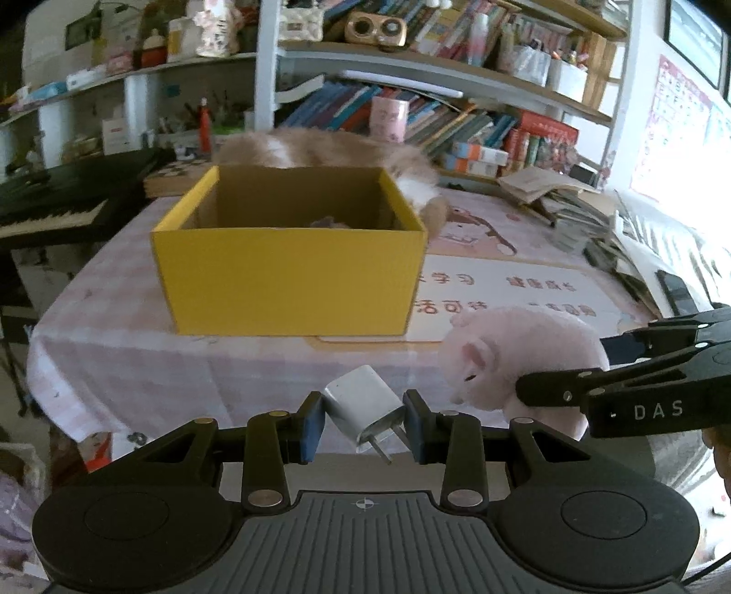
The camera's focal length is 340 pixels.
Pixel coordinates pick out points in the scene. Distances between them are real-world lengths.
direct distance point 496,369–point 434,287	26.5 cm.
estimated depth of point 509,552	4.3 cm.
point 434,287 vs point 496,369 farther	Point 434,287.
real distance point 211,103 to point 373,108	51.8 cm.
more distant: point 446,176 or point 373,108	Point 446,176.
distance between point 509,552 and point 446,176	89.7 cm.
